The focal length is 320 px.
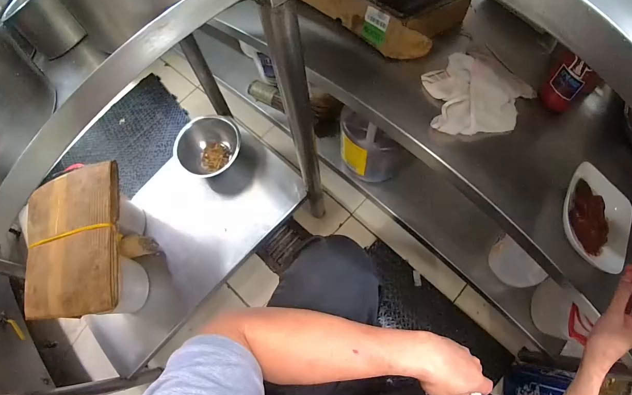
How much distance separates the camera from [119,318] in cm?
65.7

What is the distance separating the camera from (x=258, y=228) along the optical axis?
0.734 metres

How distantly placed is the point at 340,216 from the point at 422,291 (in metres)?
0.328

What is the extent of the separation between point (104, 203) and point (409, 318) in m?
0.797

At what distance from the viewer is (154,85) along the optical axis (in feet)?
4.009

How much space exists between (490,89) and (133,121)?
1245mm

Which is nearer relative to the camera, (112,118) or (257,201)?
(257,201)

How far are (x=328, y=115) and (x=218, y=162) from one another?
30.2cm

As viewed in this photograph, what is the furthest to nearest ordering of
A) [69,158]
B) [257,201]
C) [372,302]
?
[69,158] > [257,201] > [372,302]

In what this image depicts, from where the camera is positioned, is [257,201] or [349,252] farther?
[257,201]

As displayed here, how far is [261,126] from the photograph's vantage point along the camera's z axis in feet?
3.617

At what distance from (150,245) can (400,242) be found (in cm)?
67.8

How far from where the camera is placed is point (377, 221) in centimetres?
92.6

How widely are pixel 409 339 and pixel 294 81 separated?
1.083 feet

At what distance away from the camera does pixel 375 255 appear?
886mm

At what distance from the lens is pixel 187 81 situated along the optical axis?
1211 mm

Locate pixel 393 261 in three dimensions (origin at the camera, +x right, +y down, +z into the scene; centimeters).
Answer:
(22.0, 18.0, 87.2)

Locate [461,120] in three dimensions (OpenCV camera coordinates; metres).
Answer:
(0.208, -0.114, 0.415)

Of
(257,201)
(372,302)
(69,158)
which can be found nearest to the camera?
(372,302)

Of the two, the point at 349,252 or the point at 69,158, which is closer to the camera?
the point at 349,252

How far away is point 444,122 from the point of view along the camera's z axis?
16.71 inches

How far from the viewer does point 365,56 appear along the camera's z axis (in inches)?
19.88

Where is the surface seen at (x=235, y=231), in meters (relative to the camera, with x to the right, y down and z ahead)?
(-0.187, 0.078, 0.721)
